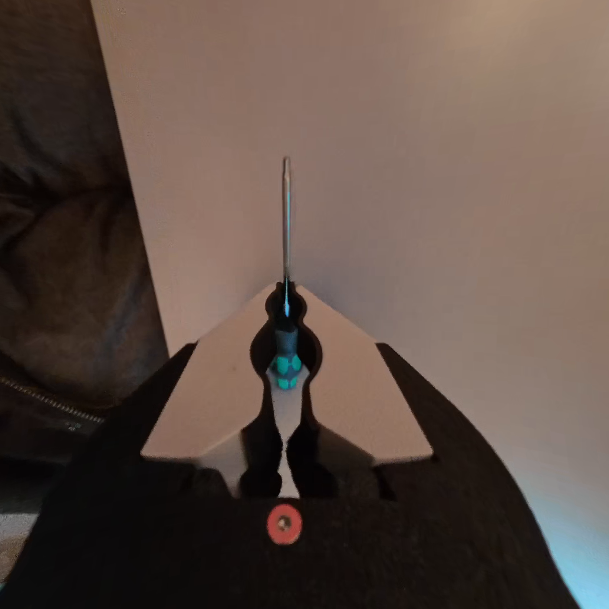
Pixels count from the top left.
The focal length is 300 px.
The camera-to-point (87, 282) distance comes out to 20 cm.
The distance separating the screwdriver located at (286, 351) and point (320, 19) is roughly 18 cm.
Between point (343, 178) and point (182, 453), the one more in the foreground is point (182, 453).
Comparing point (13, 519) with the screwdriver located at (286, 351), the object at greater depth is point (13, 519).
